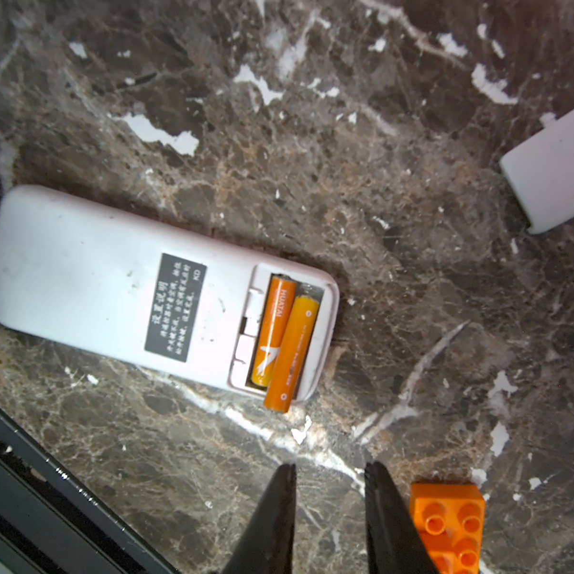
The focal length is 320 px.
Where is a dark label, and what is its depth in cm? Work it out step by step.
Location: (177, 293)
Edges: (164, 355), (184, 260)
Size in pixels = sqrt((184 - 164)^2 + (355 - 260)^2) = 97 px
True size: about 3.6 cm
Distance from the camera = focal length * true size / size in pixels = 320 * 3.6 / 97 = 11.9 cm
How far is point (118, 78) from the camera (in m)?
0.13
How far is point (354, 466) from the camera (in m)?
0.15
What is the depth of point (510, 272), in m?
0.14
